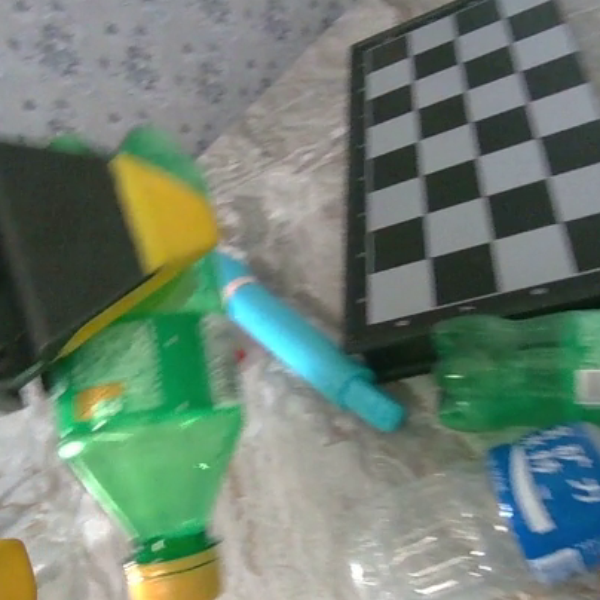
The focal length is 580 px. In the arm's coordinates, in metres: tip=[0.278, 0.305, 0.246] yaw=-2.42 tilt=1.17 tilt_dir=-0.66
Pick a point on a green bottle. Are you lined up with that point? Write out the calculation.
Green bottle: at (146, 432)
Going straight down, the gripper lands: below the picture
Offset right in the picture: about -0.071 m
Offset up in the picture: about 0.060 m
Picture right, in the arm's axes = (cos(yaw), sin(yaw)) = (cos(-2.42), sin(-2.42)) = (-0.751, -0.661)
Picture up, in the arm's axes = (-sin(yaw), cos(yaw)) = (0.661, -0.751)
Move = offset right * picture right + offset up * picture up = -0.071 * (-0.751, -0.661) + 0.060 * (0.661, -0.751) = (0.093, 0.002) m
New position = tip + move = (0.278, 0.305) + (0.093, 0.002) = (0.371, 0.307) m
Length of the move = sqrt(0.093^2 + 0.002^2) = 0.093 m
Lined up (within 0.02 m)? 0.093 >= 0.02, so no
